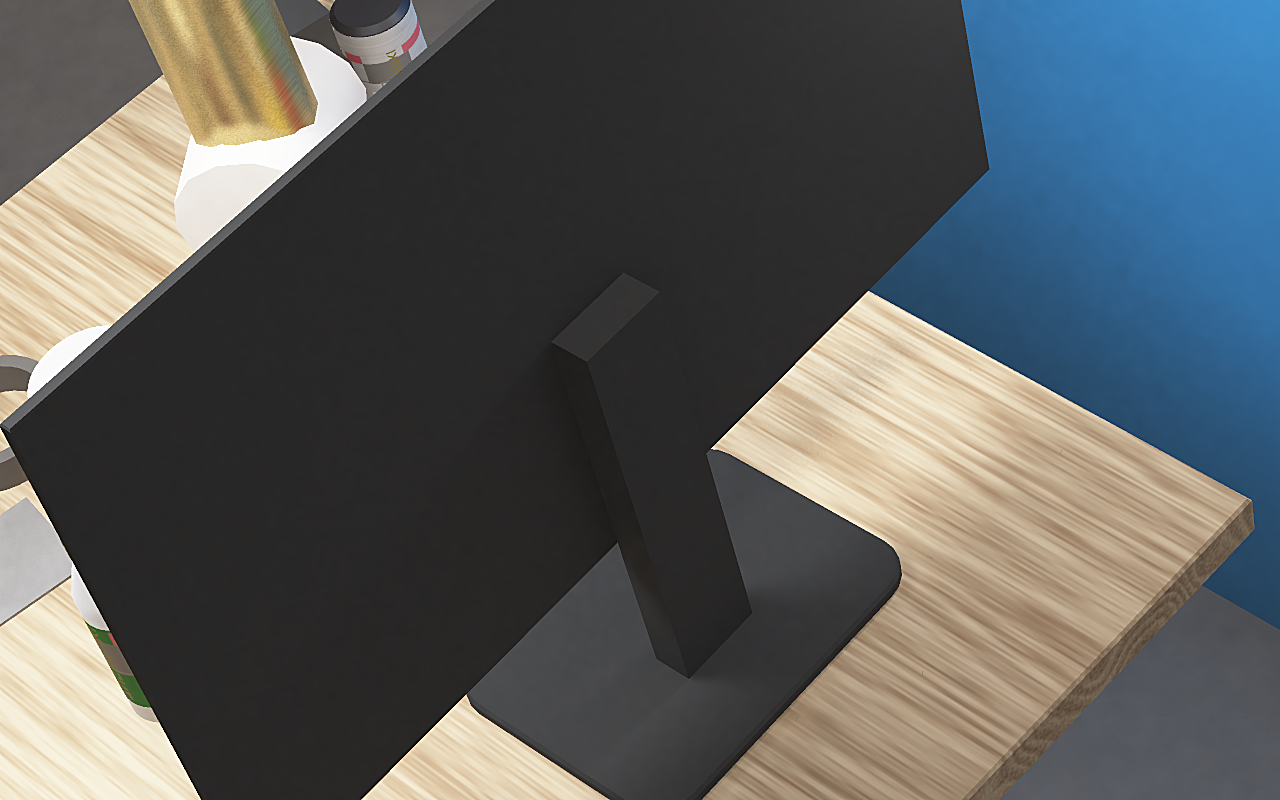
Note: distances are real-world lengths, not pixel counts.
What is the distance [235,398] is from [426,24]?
1.91m

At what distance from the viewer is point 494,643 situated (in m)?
1.68

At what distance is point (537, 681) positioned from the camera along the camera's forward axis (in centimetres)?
180.5

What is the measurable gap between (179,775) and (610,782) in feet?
0.85

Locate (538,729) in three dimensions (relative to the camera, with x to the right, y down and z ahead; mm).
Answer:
(-57, 184, 1782)

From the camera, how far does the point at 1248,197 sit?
222.6cm

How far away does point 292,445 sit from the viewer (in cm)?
148.5

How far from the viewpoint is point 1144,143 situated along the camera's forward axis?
2.27 metres

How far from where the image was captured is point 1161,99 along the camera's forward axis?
2.22 m

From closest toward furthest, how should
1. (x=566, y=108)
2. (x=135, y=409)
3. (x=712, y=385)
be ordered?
(x=135, y=409) → (x=566, y=108) → (x=712, y=385)

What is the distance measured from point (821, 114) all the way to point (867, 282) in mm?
139

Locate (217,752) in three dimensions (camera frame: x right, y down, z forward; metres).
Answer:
(-0.203, 0.170, 1.539)

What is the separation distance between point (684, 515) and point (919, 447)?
217mm

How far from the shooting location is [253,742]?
5.108 feet

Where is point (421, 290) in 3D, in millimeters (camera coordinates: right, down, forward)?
(-103, -52, 1508)

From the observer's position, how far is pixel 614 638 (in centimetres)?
181.4

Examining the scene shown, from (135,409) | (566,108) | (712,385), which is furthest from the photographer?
(712,385)

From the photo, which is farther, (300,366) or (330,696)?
(330,696)

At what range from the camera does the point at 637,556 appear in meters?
1.71

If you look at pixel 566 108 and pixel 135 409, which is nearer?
pixel 135 409

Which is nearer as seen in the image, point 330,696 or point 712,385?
point 330,696

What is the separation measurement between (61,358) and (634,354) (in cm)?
43.9

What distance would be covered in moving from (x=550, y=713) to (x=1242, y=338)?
2.564 ft
